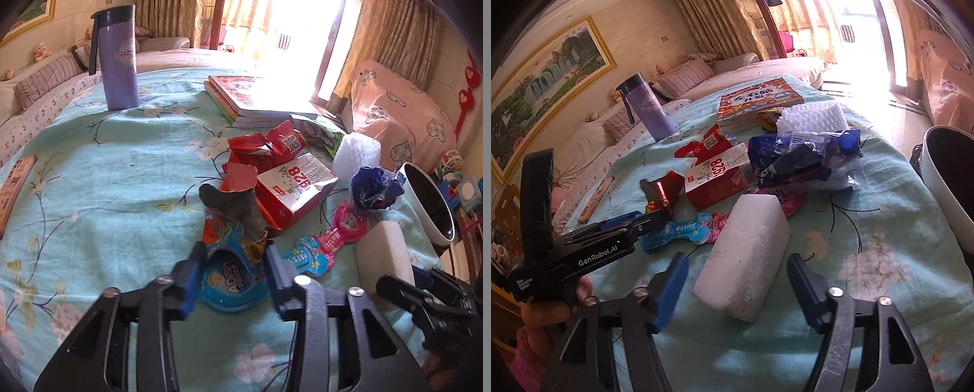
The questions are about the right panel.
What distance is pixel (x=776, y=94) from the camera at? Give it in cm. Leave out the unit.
30.6

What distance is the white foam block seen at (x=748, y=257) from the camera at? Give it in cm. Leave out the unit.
10.0

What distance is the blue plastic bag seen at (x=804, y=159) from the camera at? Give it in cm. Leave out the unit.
12.9

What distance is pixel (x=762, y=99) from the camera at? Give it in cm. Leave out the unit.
30.2

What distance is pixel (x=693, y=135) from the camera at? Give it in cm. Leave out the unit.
36.0

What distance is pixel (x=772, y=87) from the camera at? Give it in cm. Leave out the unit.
34.0

